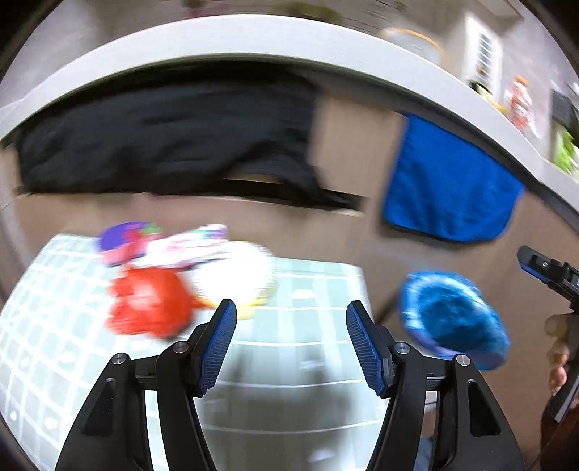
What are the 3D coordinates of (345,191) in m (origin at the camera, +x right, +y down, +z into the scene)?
(0.074, -0.072, 0.285)

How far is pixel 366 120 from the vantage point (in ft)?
0.748

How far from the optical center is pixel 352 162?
0.261 m

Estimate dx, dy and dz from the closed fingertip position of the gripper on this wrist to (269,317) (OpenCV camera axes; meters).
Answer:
(-0.024, 0.051, 0.121)

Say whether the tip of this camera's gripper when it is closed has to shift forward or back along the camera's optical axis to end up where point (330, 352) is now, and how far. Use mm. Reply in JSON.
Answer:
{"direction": "forward", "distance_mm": 93}

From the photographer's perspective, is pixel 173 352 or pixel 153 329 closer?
pixel 173 352

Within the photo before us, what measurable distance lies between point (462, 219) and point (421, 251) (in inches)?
3.83

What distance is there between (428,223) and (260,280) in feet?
0.872

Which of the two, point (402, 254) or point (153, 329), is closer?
point (153, 329)

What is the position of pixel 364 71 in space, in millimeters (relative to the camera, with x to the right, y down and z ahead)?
(80, -184, 174)

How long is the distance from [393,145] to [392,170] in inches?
1.35

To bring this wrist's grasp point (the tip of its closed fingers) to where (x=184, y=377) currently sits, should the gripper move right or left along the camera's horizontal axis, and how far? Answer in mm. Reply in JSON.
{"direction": "left", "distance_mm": 35}

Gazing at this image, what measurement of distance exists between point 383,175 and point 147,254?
34.3 cm

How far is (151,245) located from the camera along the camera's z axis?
0.274m

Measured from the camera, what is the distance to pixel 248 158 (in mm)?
246

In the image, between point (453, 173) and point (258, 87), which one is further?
point (453, 173)

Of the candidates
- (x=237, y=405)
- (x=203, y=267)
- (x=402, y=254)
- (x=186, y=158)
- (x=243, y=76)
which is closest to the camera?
(x=237, y=405)

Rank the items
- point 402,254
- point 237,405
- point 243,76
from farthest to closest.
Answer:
point 402,254 > point 243,76 > point 237,405

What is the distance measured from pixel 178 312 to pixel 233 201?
0.529ft

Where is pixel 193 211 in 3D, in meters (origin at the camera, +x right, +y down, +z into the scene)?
(-0.138, -0.048, 0.296)

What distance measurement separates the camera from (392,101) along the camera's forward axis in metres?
0.211

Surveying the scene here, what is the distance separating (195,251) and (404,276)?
36.2cm

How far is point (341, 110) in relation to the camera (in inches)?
8.77

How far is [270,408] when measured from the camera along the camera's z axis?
0.168 metres

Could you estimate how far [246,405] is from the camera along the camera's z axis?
0.167m

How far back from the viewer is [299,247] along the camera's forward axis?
335 mm

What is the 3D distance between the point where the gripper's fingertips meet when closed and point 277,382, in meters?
0.119
